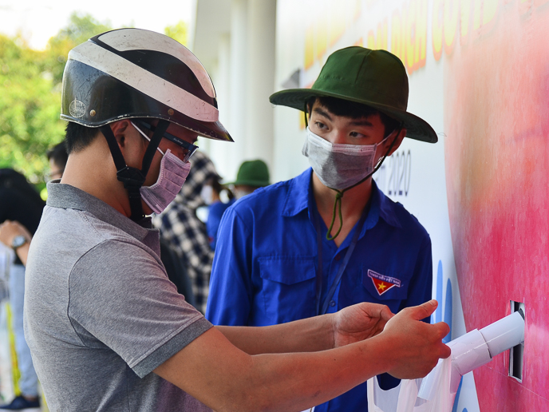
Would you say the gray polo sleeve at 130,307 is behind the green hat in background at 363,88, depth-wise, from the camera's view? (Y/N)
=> N
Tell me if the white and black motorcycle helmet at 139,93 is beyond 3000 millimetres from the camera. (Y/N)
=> N
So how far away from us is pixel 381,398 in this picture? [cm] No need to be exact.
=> 222 centimetres
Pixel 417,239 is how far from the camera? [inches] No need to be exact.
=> 96 inches
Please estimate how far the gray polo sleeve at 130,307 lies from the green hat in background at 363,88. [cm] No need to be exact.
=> 82 centimetres
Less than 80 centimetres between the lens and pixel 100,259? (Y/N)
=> N
